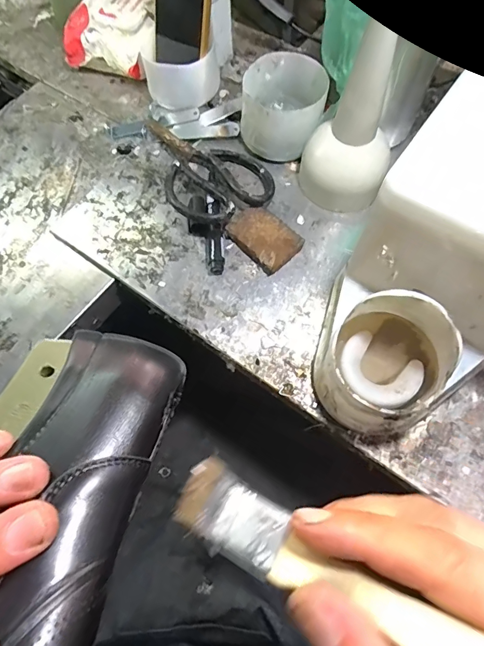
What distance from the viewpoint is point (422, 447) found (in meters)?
0.34

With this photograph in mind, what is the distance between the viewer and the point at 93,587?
0.486 feet

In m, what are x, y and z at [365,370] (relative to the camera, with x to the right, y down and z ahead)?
(0.107, 0.041, 0.357)

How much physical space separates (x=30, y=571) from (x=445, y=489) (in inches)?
11.89

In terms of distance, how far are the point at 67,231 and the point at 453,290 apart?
1.228 ft

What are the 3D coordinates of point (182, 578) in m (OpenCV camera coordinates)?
(-0.058, 0.245, 0.395)

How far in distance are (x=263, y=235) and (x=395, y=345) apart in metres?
0.17

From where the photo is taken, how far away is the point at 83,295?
1.347 ft

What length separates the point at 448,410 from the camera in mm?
351

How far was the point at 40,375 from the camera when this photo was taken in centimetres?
21.0

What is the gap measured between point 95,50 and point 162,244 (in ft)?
0.96

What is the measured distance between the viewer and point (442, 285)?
0.954 feet

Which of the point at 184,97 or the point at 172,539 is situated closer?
the point at 172,539

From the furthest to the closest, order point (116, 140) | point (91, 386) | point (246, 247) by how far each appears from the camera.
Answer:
point (116, 140), point (246, 247), point (91, 386)

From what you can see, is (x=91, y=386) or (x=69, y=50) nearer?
(x=91, y=386)

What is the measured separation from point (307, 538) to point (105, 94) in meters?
0.57

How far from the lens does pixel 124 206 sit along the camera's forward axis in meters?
0.44

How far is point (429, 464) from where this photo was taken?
1.100 feet

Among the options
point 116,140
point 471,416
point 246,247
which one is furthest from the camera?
point 116,140

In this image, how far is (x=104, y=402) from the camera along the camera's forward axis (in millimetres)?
200

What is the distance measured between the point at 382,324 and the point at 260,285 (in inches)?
4.72

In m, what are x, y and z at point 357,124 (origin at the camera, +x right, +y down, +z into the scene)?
(0.103, -0.177, 0.366)

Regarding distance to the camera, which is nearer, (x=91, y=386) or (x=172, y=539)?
(x=91, y=386)
